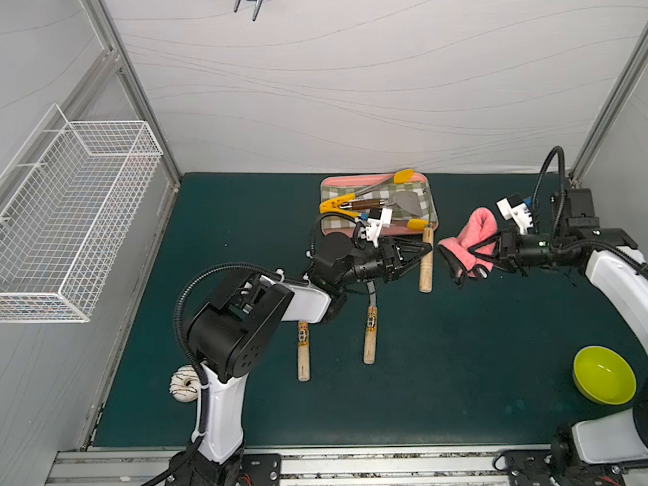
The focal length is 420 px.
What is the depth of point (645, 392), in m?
0.48
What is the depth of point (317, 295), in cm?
69.9
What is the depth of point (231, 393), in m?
0.57
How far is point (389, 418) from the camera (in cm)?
81.7
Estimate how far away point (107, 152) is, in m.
0.82
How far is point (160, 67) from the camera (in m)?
0.99
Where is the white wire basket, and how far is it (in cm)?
(43, 236), 69.9 cm
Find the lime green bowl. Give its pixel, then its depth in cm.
(597, 371), 85.6 cm
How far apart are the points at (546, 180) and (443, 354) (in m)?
0.66
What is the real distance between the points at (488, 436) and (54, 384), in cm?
80.5
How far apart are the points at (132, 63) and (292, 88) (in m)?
0.37
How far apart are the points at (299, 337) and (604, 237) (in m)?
0.61
